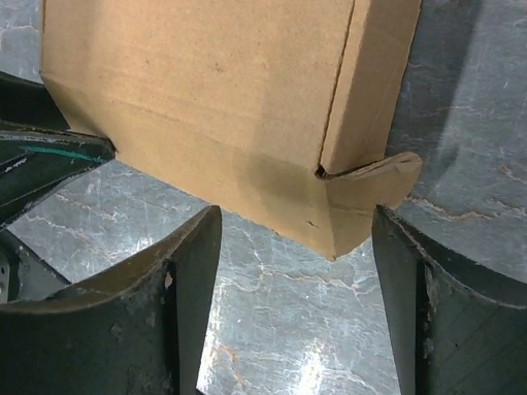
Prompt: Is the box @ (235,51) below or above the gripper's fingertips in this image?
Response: Above

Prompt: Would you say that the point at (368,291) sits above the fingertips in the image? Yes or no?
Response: No

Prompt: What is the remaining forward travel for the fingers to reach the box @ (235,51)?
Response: 3.9 cm

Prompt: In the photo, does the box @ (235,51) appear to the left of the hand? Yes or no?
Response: Yes

